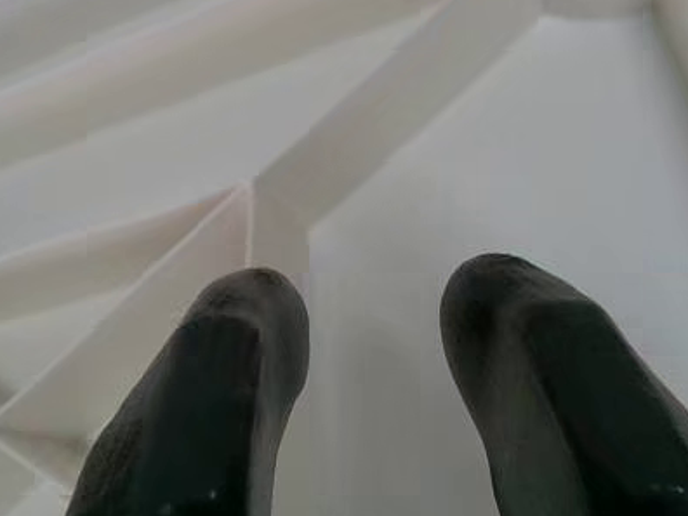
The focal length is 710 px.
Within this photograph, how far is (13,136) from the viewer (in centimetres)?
19.3

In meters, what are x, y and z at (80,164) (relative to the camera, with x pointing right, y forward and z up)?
(-0.073, 0.191, 0.026)

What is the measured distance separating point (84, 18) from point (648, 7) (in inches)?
5.16

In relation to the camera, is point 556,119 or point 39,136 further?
point 39,136

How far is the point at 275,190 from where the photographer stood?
0.150 meters

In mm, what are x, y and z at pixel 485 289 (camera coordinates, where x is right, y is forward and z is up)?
(18, 89, -4)

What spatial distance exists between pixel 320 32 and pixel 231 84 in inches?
1.17

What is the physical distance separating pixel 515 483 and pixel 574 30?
107 mm

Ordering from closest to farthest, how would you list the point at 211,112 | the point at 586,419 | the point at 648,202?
the point at 586,419
the point at 648,202
the point at 211,112

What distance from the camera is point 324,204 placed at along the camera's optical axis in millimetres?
155

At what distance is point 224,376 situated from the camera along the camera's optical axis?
67mm

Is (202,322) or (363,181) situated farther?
(363,181)

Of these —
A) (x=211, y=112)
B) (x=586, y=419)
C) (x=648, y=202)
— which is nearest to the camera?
(x=586, y=419)

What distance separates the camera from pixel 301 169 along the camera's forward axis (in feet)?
0.497

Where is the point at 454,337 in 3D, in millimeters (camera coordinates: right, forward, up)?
(15, 96, -11)

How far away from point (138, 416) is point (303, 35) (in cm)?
12.2

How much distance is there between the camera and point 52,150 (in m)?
0.195

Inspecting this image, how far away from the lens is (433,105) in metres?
0.157

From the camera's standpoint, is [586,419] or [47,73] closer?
[586,419]

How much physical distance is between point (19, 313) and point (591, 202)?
0.134 m

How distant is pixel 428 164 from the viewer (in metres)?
0.154

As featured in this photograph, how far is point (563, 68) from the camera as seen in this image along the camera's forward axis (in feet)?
0.481
